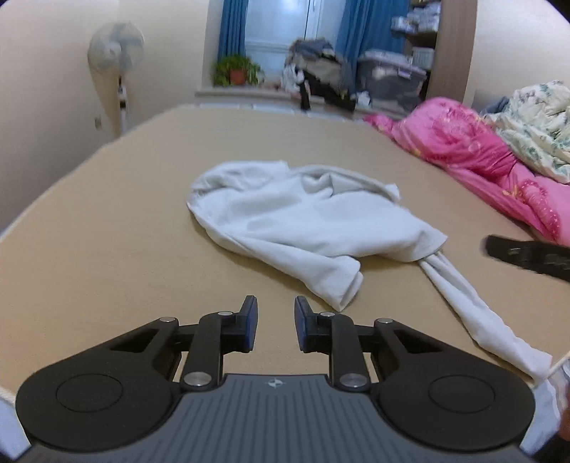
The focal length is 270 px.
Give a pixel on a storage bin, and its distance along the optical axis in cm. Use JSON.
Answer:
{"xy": [392, 82], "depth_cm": 183.9}

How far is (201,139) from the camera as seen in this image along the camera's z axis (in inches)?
39.86

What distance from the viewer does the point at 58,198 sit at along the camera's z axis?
594 millimetres

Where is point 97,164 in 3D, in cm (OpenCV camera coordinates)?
(-65.5, -26.9, 78.3)

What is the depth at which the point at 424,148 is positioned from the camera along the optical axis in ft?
3.717

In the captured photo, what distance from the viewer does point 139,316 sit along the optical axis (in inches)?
14.62

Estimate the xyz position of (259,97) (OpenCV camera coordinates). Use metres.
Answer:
(-0.148, -1.143, 1.962)

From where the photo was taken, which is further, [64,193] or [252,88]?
[252,88]

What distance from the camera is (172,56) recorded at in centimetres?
163.8

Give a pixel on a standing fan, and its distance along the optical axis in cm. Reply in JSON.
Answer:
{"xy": [118, 53], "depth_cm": 128.7}

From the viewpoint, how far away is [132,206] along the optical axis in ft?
1.977

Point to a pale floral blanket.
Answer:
(534, 125)

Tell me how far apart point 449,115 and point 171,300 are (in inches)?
60.63

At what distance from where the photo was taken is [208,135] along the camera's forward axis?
1.065 m

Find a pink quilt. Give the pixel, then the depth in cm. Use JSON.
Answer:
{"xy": [474, 150], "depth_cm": 94.1}

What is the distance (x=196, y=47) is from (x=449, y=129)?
1869 millimetres

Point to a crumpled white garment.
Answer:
[303, 228]

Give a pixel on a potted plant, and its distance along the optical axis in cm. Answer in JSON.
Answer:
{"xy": [237, 69], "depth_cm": 203.2}

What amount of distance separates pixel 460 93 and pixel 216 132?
6.940 feet

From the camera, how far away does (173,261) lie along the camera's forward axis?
47.9cm

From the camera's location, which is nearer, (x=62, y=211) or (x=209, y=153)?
(x=62, y=211)

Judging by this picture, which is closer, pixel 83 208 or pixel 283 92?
pixel 83 208

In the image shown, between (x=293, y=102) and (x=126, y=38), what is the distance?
141.8cm
